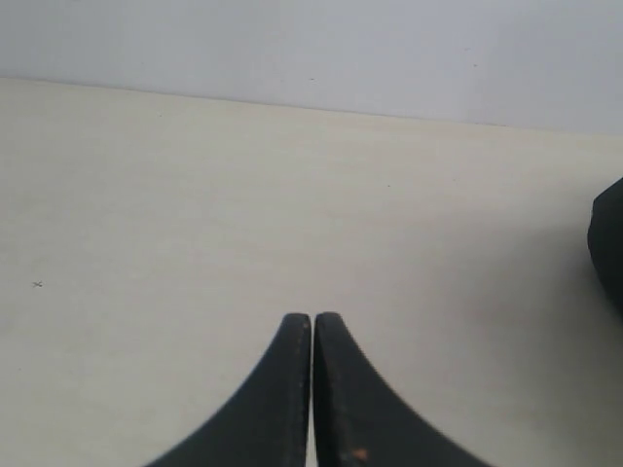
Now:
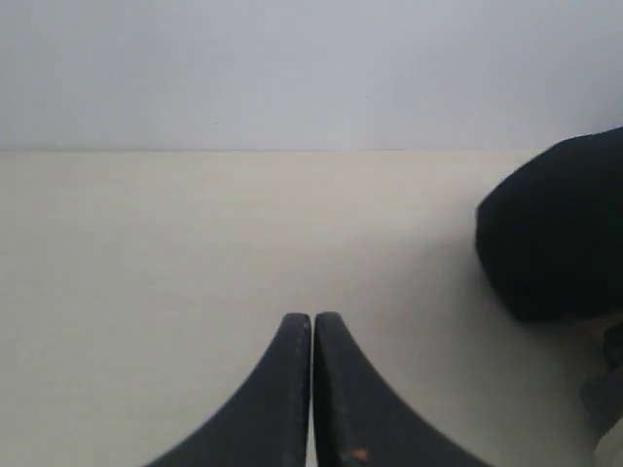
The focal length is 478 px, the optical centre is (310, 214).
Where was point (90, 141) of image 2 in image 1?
[188, 83]
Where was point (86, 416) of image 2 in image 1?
[170, 351]
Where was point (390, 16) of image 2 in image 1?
out of view
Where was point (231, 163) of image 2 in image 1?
[322, 120]
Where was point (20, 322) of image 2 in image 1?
[115, 251]
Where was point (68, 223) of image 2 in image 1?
[163, 162]
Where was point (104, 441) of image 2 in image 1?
[185, 377]
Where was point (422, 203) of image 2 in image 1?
[526, 185]
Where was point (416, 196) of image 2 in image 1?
[519, 176]
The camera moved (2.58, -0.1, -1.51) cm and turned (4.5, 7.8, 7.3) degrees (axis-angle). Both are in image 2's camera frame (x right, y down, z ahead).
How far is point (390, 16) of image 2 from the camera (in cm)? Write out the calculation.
Match in image 1: out of view, so can't triangulate
Estimated depth ≈ 59.8 cm
